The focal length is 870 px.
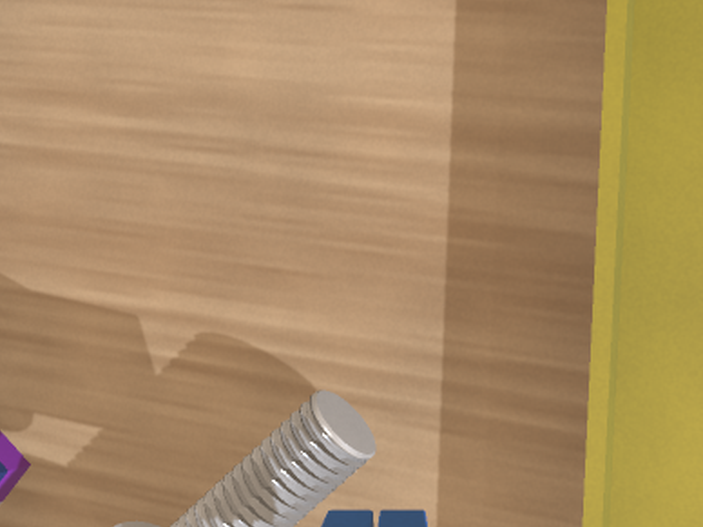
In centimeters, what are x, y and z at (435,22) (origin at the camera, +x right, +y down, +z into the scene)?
(1.6, -4.5, 16.6)

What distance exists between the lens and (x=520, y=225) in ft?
0.522

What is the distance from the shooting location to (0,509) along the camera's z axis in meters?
0.201

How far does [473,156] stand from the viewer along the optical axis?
163 millimetres

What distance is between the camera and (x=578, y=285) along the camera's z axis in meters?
0.155

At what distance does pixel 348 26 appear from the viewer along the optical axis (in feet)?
0.566

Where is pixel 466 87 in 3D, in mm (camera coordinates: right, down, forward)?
(22, -33, 164)

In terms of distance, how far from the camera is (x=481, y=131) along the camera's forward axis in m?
0.162

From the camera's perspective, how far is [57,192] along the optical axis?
0.645ft

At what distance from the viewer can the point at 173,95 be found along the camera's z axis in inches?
7.34

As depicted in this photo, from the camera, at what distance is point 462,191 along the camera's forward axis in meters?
0.163

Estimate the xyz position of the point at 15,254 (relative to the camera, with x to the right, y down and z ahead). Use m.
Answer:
(-0.073, -0.002, 0.200)
